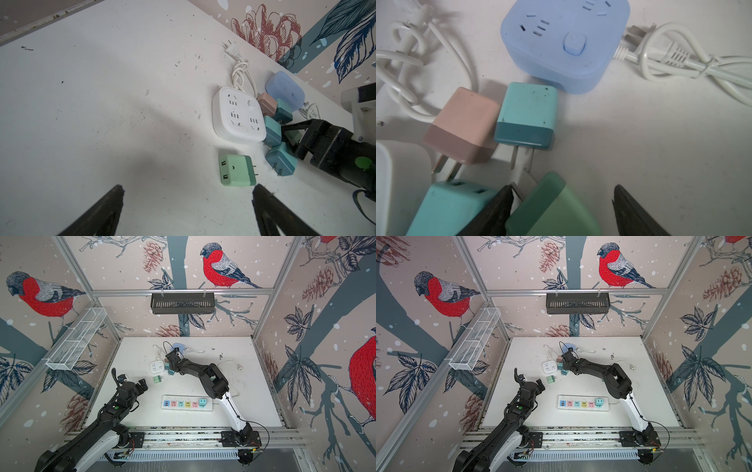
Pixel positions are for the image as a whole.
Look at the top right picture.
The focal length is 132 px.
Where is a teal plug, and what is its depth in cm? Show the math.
Position in the image: (527, 114)
Edges: (496, 122), (554, 130)
Size in the image = √((554 − 496)² + (130 − 122)²) = 59 px
Actual size ≈ 4.2 cm
Depth = focal length × actual size / size in the image = 132 × 4.2 / 59 = 9.4 cm
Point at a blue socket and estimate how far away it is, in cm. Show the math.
Position in the image: (565, 41)
Edges: (505, 46), (617, 46)
Size in the image = 617 − 505 = 112 px
Actual size ≈ 9.2 cm
Depth = focal length × actual size / size in the image = 132 × 9.2 / 112 = 10.8 cm
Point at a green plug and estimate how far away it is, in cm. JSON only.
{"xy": [552, 208], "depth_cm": 7.9}
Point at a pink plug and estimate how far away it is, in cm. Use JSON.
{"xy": [463, 122], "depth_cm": 9.5}
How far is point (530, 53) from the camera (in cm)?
10.5
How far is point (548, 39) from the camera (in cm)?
10.7
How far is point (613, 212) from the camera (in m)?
0.101
